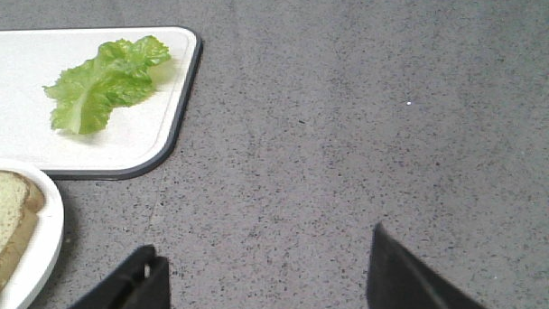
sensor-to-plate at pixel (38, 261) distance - 327 millimeters
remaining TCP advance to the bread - 214 millimeters
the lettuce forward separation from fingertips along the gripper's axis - 353 millimeters
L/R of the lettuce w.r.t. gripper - left
